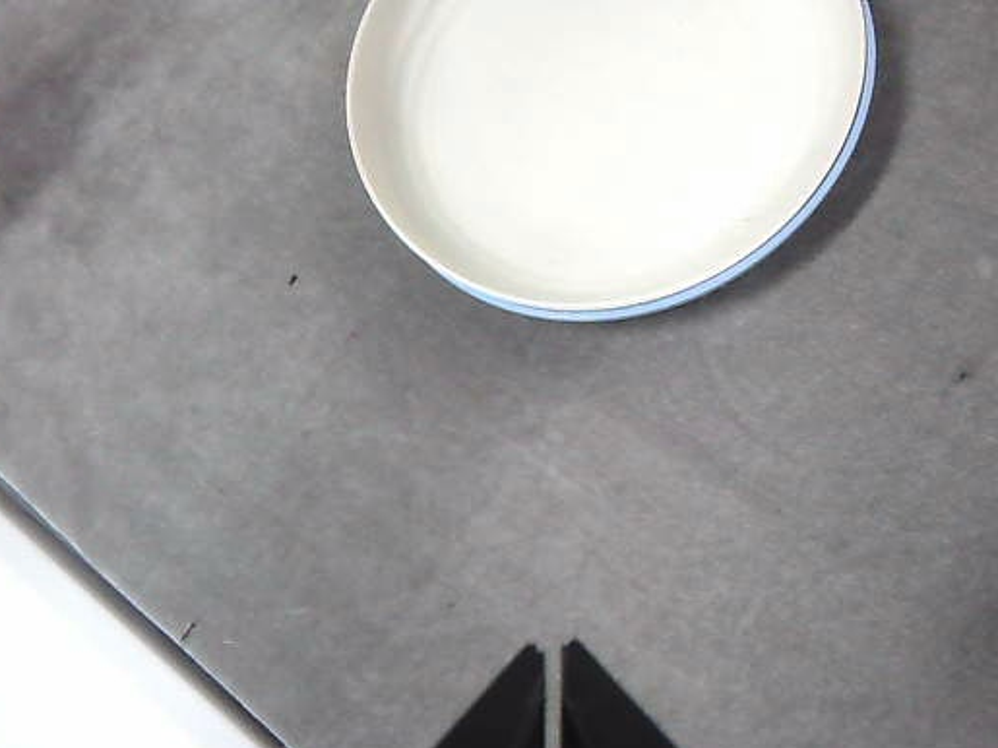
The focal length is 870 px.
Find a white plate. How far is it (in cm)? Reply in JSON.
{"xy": [586, 159], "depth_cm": 36.2}
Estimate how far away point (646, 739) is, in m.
0.09
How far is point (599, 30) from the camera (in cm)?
37.8
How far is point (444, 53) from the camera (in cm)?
39.7
